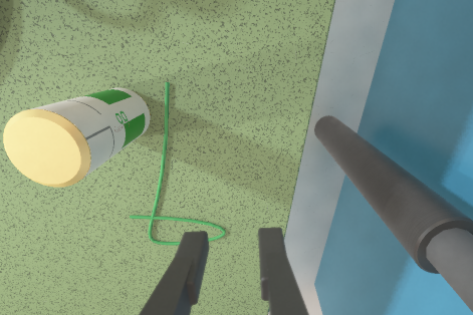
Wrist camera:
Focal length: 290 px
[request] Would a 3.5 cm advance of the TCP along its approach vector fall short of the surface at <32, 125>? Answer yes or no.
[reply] yes
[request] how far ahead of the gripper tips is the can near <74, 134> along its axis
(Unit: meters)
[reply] 0.087 m
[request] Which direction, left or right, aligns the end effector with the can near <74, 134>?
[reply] left
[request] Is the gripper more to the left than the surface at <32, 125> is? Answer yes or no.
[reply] no
